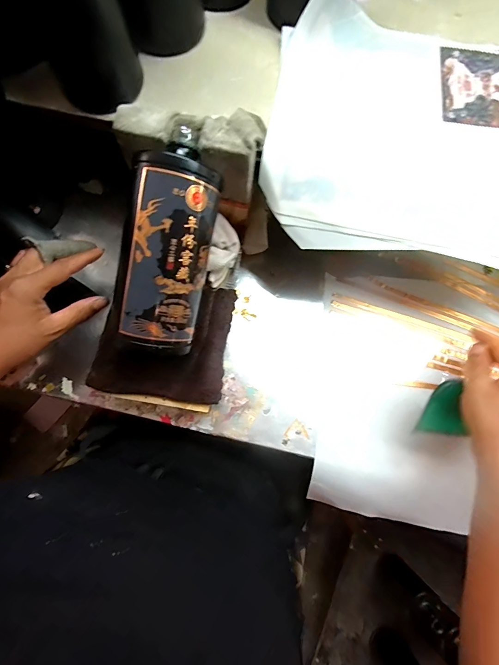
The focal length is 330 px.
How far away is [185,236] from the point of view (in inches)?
10.71

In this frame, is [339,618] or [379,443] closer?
[379,443]

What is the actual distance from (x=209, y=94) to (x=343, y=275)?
251mm

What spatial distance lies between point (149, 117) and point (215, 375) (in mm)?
244

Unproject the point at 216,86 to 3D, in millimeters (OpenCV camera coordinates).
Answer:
(-34, -247, 326)

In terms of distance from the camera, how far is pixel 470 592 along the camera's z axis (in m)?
0.267

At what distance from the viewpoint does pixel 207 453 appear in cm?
40.1

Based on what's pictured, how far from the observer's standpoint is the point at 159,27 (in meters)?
0.307

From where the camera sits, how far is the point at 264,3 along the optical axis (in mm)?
346

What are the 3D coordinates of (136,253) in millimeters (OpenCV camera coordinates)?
(-94, -65, 269)

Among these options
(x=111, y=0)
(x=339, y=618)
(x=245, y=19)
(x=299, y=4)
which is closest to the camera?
(x=111, y=0)

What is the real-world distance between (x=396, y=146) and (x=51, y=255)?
356 millimetres

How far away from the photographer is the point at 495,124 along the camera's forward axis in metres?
0.320

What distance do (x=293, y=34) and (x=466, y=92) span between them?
18.3 centimetres

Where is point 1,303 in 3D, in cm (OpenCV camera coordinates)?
(-21.7, -2.5, 28.5)

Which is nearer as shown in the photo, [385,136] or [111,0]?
[111,0]

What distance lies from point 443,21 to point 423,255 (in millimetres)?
246

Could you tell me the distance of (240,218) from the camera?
37.9cm

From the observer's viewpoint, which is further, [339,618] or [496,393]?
[339,618]

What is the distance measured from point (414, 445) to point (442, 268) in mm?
229

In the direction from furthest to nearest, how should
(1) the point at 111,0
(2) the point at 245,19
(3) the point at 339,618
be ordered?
(3) the point at 339,618 → (2) the point at 245,19 → (1) the point at 111,0

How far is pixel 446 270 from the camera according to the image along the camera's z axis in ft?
1.392

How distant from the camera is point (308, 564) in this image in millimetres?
923
